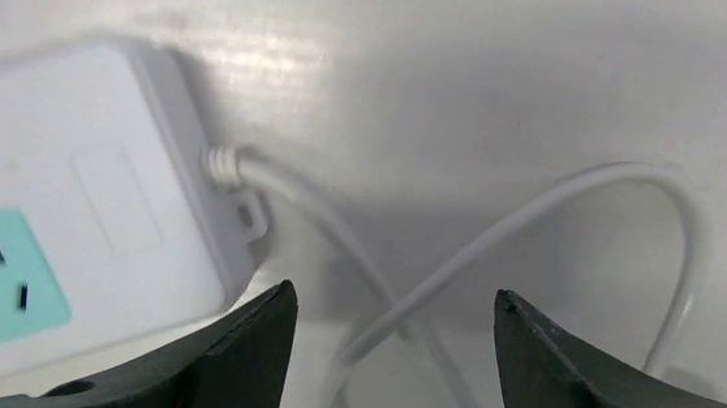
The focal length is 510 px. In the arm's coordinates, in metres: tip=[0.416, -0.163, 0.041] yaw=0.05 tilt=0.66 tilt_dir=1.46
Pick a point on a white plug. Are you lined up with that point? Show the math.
White plug: pixel (121, 247)
Where the gripper would land if it went straight down: (387, 270)
Gap right in the image: about -0.074 m
Gap up in the image: about 0.017 m
Image right, in the arm's axes = (cos(yaw), sin(yaw)) = (cos(0.05), sin(0.05)) = (0.999, 0.050)
Image up, in the arm's axes = (-sin(yaw), cos(yaw)) = (-0.050, 0.999)
Move = gap right * image right + gap up * image up = -0.074 * (0.999, 0.050) + 0.017 * (-0.050, 0.999) = (-0.075, 0.013) m
Target = tip + move = (0.416, -0.163) + (-0.075, 0.013) = (0.341, -0.150) m
Distance to move = sqrt((-0.075)^2 + 0.013^2) = 0.076 m
Lined up (within 0.02 m)? 0.076 >= 0.02, so no
